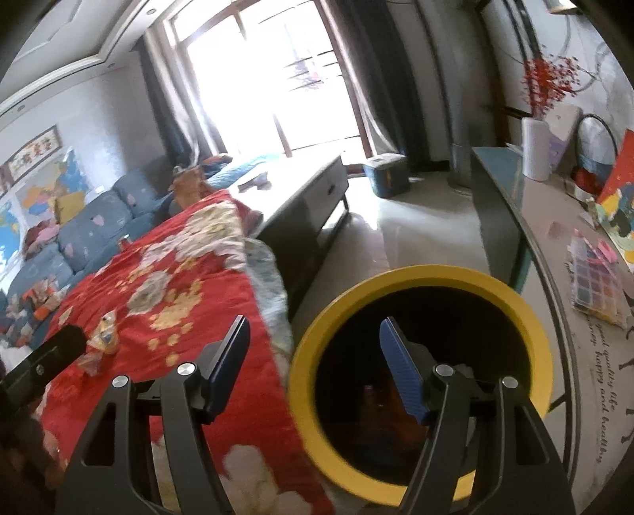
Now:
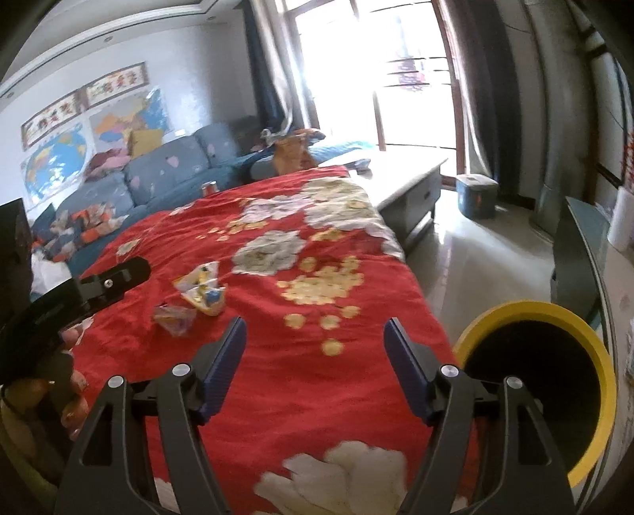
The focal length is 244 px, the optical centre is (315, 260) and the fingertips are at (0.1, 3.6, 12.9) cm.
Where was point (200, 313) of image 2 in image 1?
[104, 354]
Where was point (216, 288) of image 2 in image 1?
[110, 332]
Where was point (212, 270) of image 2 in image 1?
[110, 319]
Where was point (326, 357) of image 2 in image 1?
[168, 368]
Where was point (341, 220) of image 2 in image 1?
[199, 248]
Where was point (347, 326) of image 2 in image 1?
[183, 340]
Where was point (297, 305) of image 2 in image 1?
[157, 331]
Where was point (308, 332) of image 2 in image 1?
[159, 351]
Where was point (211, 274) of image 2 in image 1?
[109, 322]
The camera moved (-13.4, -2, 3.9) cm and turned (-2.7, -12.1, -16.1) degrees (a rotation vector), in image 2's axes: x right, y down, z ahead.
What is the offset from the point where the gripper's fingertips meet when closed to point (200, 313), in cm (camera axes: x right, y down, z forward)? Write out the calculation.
In image 1: (104, 354)
Lens distortion: too large to triangulate
Depth ≈ 25.7 cm
Right of the camera ≈ -13.4 cm
Down from the camera ≈ 6.1 cm
From the fingertips = (right, down, depth) − fingertips = (-13.4, 6.1, 25.7) − (0.1, 3.6, 12.9) = (-13.5, 2.5, 12.8) cm
Would the fingertips close on that exact spot? no
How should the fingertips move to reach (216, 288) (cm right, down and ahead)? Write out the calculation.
In image 1: (110, 332)
Lens distortion: too large to triangulate
Depth ≈ 25.8 cm
Right of the camera ≈ -11.2 cm
Down from the camera ≈ 3.2 cm
From the fingertips = (right, down, depth) − fingertips = (-11.2, 3.2, 25.8) − (0.1, 3.6, 12.9) = (-11.3, -0.4, 12.9) cm
Would the fingertips close on that exact spot? no
